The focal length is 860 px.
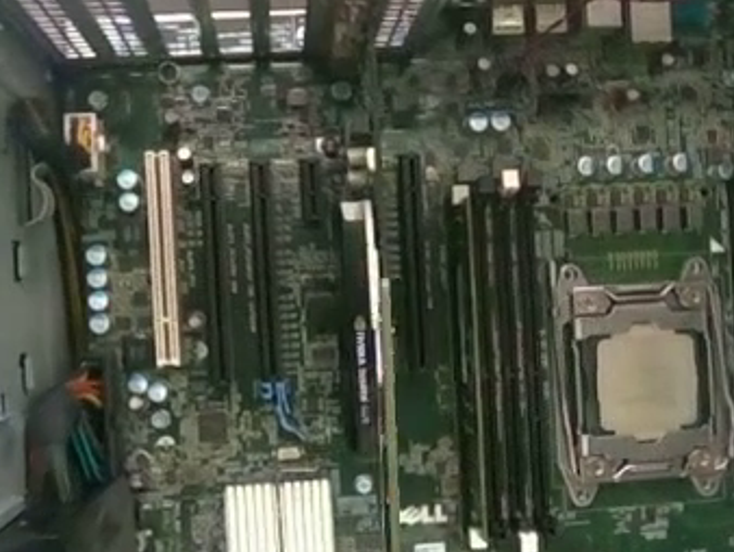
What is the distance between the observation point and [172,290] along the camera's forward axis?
33.7 centimetres

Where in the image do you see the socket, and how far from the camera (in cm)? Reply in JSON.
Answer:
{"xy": [648, 383], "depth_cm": 36.3}

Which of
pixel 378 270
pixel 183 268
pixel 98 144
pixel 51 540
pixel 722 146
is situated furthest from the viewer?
pixel 722 146

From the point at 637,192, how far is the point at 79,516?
0.258 metres

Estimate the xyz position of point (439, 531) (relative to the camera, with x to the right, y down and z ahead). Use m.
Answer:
(0.030, 0.108, 0.360)

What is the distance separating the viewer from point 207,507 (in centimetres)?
35.0

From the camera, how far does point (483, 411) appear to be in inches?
14.15

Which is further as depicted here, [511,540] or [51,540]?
[511,540]

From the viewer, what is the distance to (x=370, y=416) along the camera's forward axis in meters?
0.344

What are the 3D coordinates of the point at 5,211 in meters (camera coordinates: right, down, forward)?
(-0.119, -0.021, 0.280)

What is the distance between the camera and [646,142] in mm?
375

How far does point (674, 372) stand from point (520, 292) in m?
0.074

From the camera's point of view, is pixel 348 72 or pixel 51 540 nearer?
pixel 51 540

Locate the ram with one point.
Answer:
[389, 444]

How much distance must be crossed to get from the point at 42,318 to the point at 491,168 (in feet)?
0.623

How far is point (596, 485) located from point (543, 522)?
2.9cm

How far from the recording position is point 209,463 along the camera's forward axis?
35.1 centimetres

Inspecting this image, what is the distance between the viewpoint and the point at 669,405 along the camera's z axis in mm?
364

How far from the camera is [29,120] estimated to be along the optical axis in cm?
28.7
